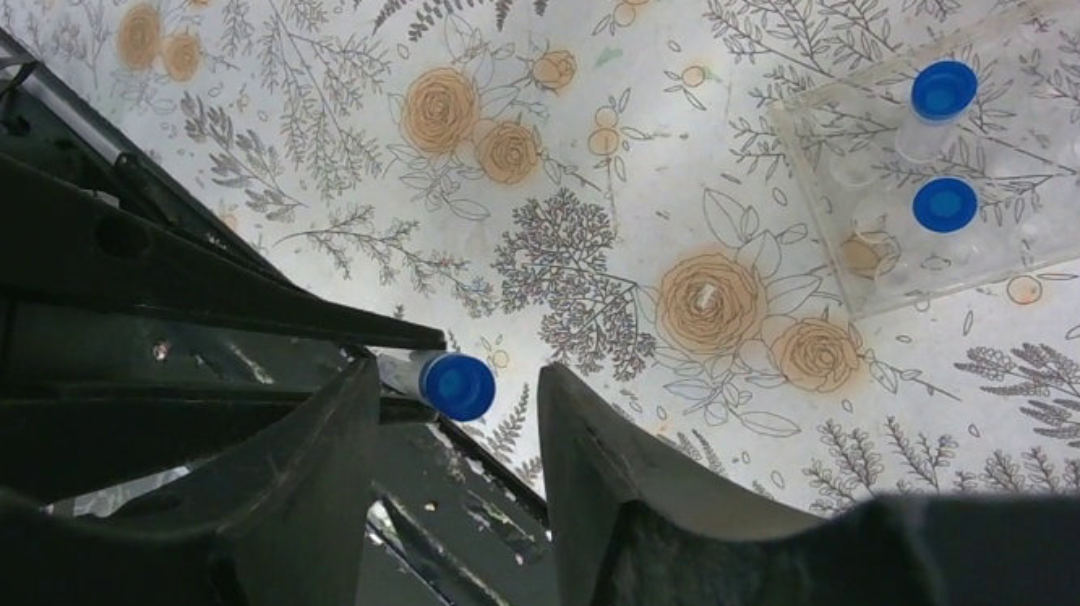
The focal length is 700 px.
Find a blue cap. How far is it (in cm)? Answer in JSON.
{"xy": [456, 376], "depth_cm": 13.6}
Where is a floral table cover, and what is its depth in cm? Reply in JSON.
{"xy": [451, 81], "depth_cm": 32.0}
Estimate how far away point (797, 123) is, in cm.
25.4
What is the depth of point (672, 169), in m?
0.28
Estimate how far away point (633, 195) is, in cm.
28.3
